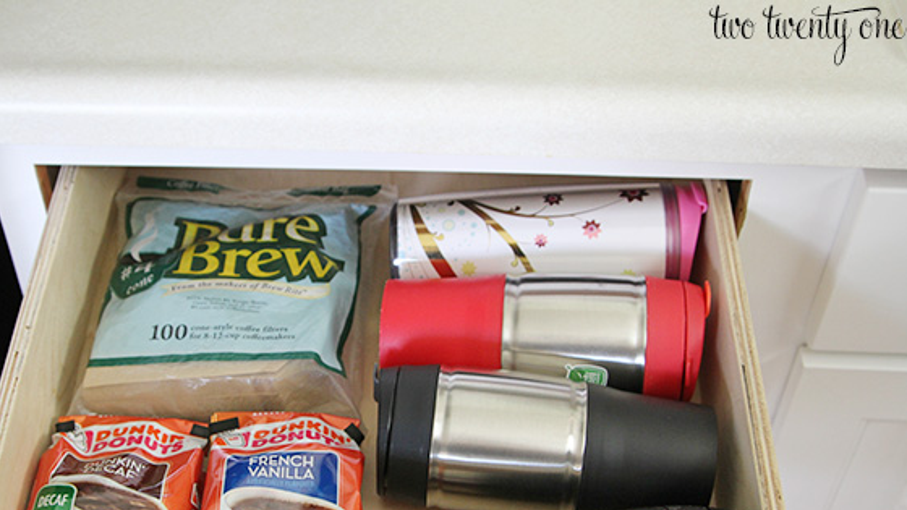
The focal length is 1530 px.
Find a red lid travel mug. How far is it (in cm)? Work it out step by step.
Location: (551, 327)
Opposite edges: (383, 318), (703, 337)
Apparent size = √((703 - 383)² + (337 - 318)²) = 321 px
Physical size ≈ 18.1 cm
Depth = focal length × physical size / apparent size = 1530 × 18.1 / 321 = 86.3 cm
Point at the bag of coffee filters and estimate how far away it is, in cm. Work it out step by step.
Location: (230, 300)
Opposite edges: (85, 374), (383, 229)
Apparent size = √((383 - 85)² + (374 - 229)²) = 331 px
Physical size ≈ 20.1 cm
Depth = focal length × physical size / apparent size = 1530 × 20.1 / 331 = 92.9 cm
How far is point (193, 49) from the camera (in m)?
0.86
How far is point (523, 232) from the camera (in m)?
0.92
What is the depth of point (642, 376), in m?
0.85
